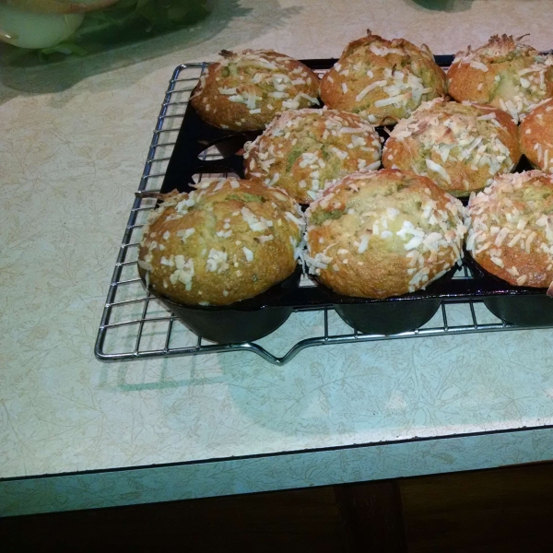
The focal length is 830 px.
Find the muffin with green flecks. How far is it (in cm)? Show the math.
Location: (311, 151)
Endpoints: (244, 164), (379, 137)
Size in pixels = √((379 − 244)² + (164 − 137)²) = 138 px
Physical size ≈ 7.7 cm
Depth = focal length × physical size ÷ size in pixels = 830 × 7.7 ÷ 138 = 46.3 cm
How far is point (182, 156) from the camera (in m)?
0.50
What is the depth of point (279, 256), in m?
0.42
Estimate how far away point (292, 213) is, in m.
0.43
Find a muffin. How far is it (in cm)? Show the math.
Location: (219, 241)
Endpoints: (138, 265), (302, 221)
Size in pixels = √((302 − 138)² + (265 − 221)²) = 170 px
Physical size ≈ 8.6 cm
Depth = focal length × physical size ÷ size in pixels = 830 × 8.6 ÷ 170 = 42.0 cm
